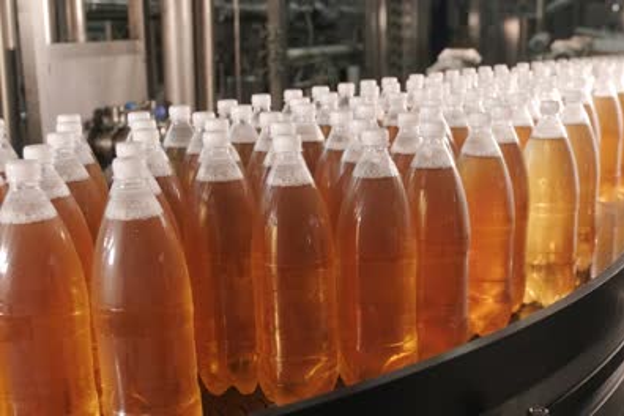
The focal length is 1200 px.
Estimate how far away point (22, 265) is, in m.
1.278
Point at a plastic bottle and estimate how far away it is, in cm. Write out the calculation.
Location: (290, 281)
Edges: (290, 136), (300, 397)
Span in pixels = sqrt((300 - 290)^2 + (397 - 136)^2) = 261 px
True span: about 31.0 cm
Distance = focal length * true span / span in pixels = 1200 * 31.0 / 261 = 142.5 cm
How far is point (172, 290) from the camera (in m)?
1.315
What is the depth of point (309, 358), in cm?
144.0
